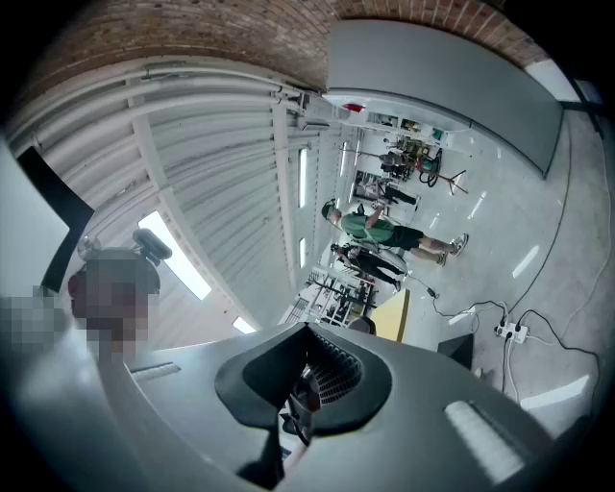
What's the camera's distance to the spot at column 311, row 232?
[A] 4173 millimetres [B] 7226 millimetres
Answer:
A
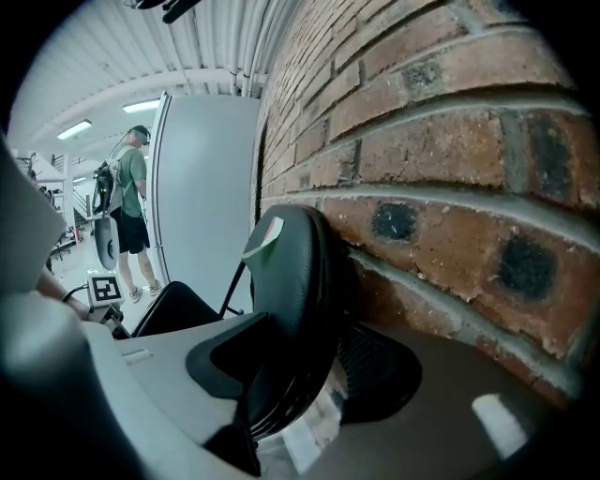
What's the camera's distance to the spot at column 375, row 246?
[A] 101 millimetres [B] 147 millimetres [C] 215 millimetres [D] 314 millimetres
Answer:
A
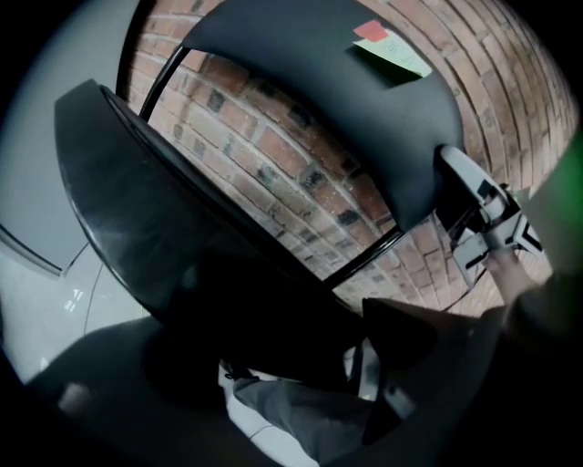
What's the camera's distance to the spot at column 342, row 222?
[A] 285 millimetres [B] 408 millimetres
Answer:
A
